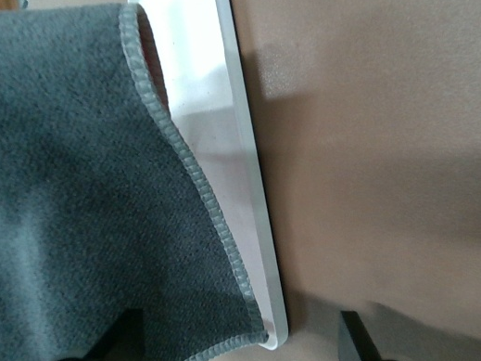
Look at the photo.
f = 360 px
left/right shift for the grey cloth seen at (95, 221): 0.062 meters to the left.
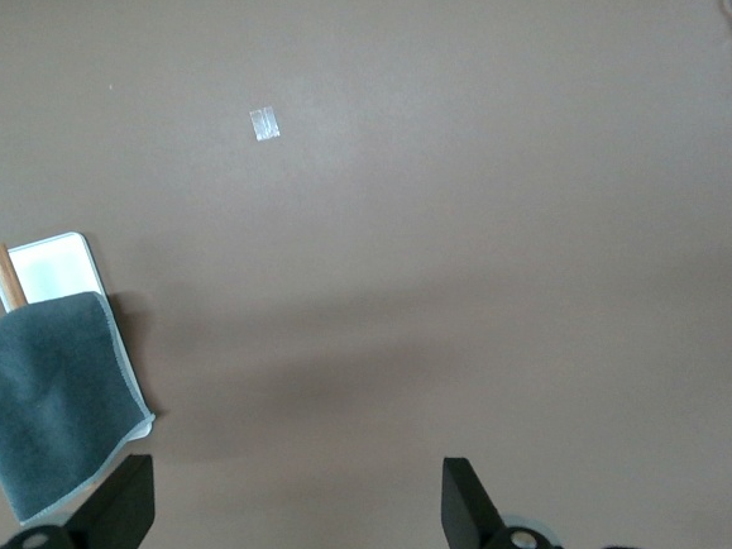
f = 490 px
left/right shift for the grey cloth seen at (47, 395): 0.250 meters to the left.
